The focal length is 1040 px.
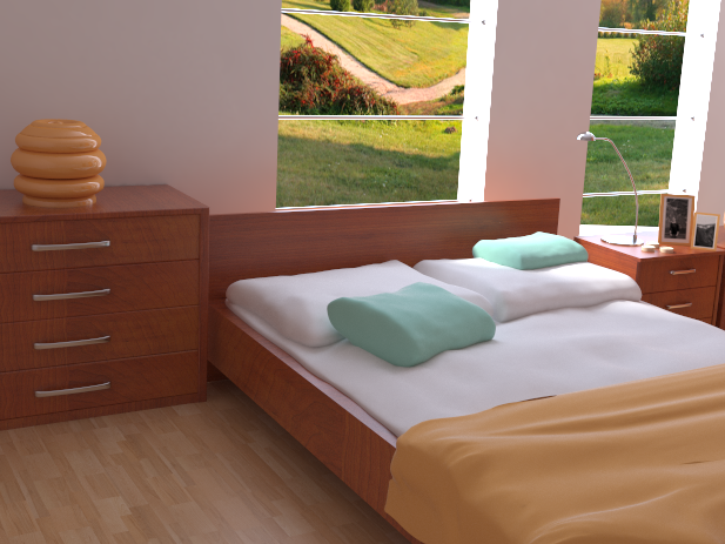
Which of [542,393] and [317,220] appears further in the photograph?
[317,220]

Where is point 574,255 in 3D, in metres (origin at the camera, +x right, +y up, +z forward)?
(0.74, 0.06, 3.63)

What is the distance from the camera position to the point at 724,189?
15.6ft

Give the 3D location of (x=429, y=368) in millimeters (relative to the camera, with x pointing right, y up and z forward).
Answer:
(177, -253, 2743)

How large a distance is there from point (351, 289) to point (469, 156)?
121 cm

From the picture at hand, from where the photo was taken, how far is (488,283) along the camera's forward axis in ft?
11.0

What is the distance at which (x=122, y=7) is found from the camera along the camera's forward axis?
10.9 ft

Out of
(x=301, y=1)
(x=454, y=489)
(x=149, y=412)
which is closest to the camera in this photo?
(x=454, y=489)

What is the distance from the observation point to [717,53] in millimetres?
4543

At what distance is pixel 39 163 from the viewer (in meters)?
3.00

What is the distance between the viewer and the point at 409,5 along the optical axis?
6020mm

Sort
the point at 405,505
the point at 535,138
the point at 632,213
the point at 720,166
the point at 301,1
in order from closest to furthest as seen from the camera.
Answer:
the point at 405,505 → the point at 535,138 → the point at 720,166 → the point at 301,1 → the point at 632,213

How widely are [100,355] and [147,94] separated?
34.3 inches

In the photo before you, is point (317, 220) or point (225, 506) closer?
point (225, 506)

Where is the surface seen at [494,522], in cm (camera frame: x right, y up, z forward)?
(25, -48, 200)

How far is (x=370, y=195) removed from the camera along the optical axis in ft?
20.5

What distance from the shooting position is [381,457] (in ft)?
7.87

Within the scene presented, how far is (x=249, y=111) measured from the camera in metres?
3.59

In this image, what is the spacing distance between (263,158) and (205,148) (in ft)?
0.71

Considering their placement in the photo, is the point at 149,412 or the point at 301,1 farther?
the point at 301,1

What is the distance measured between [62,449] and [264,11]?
61.8 inches

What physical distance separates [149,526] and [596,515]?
1.12 metres

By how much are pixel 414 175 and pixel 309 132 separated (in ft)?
2.35
